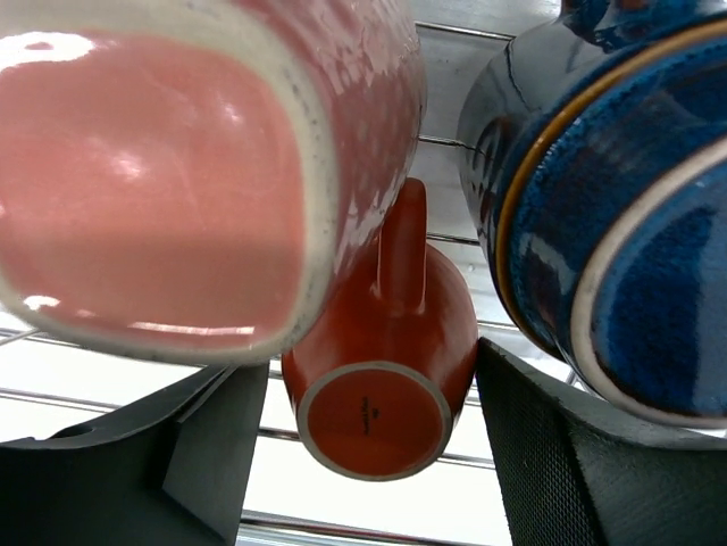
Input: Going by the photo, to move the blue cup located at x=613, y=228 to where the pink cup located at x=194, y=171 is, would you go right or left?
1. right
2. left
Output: 2. left
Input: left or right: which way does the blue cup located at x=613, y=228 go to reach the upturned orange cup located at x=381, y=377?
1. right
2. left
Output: 2. left
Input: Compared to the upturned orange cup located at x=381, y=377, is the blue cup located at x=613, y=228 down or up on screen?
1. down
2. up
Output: 2. up
